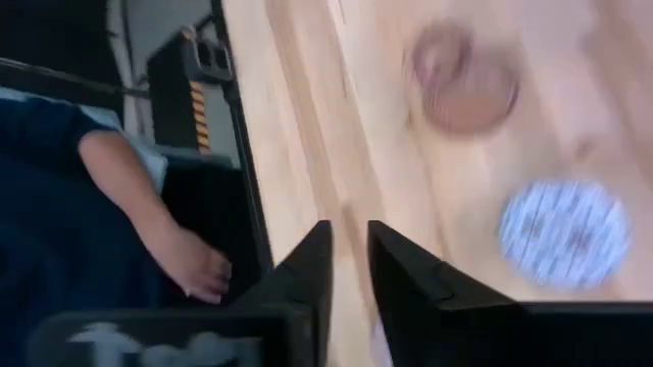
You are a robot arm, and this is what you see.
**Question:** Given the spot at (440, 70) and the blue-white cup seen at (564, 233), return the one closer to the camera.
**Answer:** Weighing the spot at (440, 70) against the blue-white cup seen at (564, 233) for camera distance, the nearer is the blue-white cup seen at (564, 233).

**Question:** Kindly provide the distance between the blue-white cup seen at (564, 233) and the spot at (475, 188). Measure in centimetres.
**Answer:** The vector from the blue-white cup seen at (564, 233) to the spot at (475, 188) has a length of 7.3 centimetres.

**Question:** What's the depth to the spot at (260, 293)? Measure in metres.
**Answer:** In this image, the depth of the spot at (260, 293) is roughly 0.063 metres.

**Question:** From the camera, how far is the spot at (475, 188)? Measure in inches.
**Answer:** From where the picture was taken, the spot at (475, 188) is about 10.0 inches away.

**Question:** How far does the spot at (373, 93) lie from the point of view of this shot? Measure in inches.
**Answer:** The camera is separated from the spot at (373, 93) by 12.0 inches.

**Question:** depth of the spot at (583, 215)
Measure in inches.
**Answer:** In this image, the depth of the spot at (583, 215) is roughly 7.4 inches.

